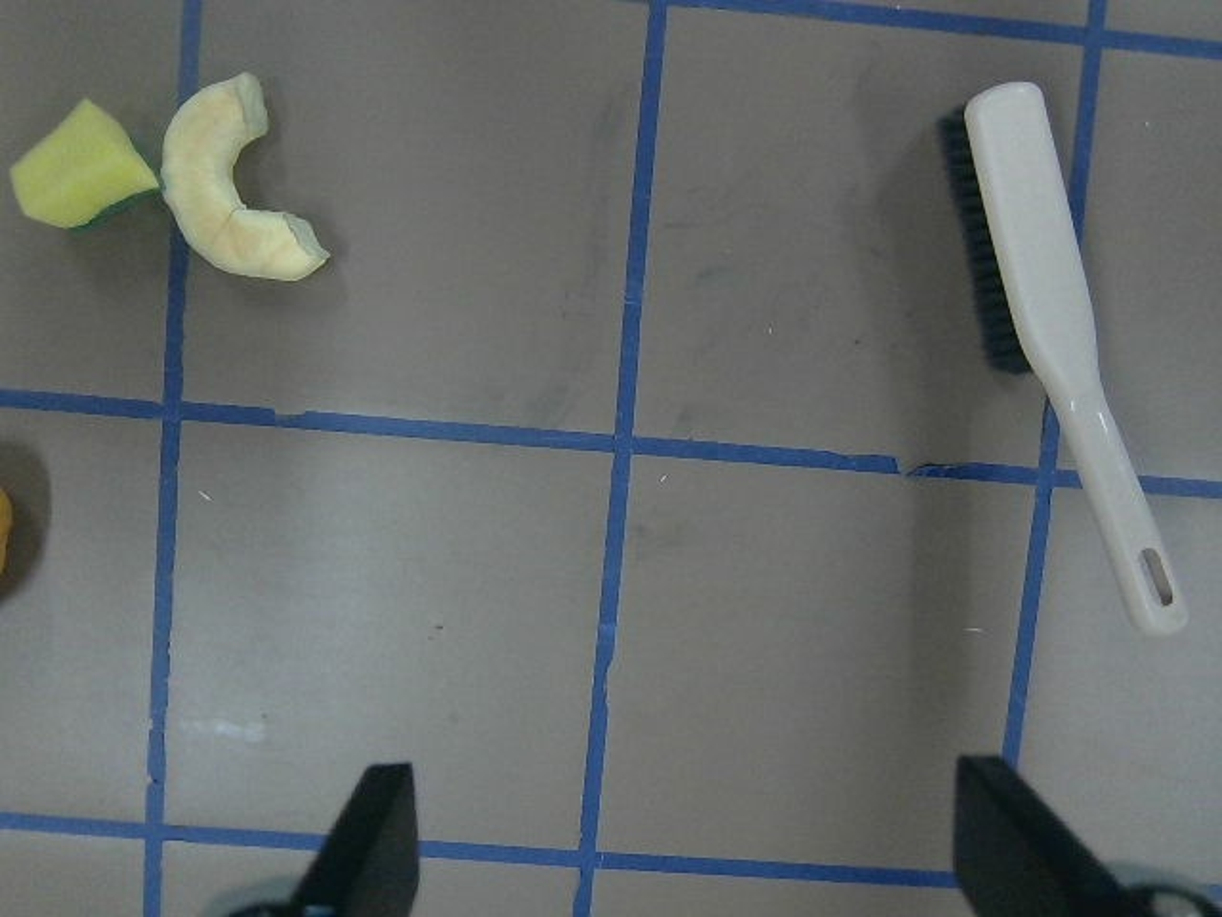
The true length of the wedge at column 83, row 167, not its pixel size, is 6.7cm.
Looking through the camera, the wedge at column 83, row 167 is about 43.8cm away.
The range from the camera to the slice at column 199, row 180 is 44.4cm.
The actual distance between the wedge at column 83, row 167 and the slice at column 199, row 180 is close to 5.6cm.
